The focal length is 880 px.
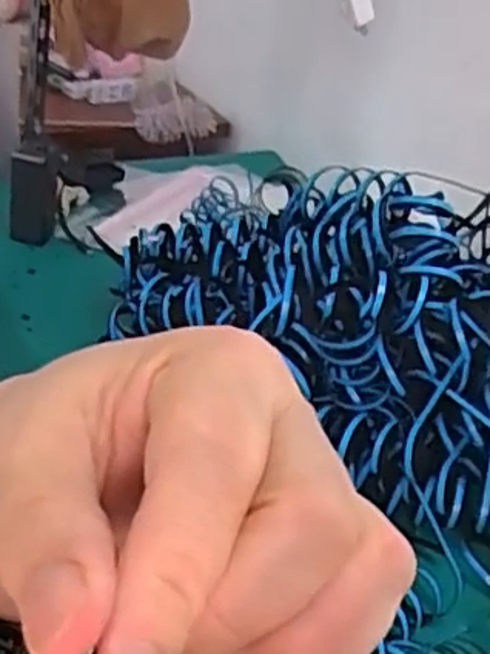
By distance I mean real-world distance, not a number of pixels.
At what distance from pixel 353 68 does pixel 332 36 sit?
0.07m

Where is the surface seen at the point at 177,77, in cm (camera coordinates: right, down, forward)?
(-13.9, -50.2, 178.0)

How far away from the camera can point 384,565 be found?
16.1cm

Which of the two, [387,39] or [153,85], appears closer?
[387,39]

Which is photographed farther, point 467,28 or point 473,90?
point 473,90

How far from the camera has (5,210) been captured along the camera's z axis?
1.20 m

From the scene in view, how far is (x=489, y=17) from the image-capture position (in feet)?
3.94

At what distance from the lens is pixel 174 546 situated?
0.14m

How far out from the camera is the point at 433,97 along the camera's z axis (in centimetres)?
142.4

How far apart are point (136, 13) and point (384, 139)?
55.9 centimetres

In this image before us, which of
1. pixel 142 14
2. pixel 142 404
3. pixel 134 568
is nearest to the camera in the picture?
pixel 134 568

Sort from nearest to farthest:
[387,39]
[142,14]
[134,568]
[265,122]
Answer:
[134,568]
[142,14]
[387,39]
[265,122]

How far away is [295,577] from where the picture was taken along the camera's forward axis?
0.484 ft

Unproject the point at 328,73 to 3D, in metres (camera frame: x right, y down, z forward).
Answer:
(0.136, -0.417, 1.469)

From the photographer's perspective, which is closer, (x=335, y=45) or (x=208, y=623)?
(x=208, y=623)

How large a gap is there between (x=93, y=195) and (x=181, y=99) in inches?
19.03

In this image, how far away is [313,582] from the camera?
149 millimetres

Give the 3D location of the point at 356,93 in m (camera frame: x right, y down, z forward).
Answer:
(0.183, -0.387, 1.485)

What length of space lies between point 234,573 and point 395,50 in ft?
4.31

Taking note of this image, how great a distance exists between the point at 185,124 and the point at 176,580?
64.19 inches

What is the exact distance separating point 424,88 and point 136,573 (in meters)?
1.38

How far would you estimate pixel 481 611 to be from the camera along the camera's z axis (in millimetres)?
772

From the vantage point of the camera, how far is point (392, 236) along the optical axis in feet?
2.80
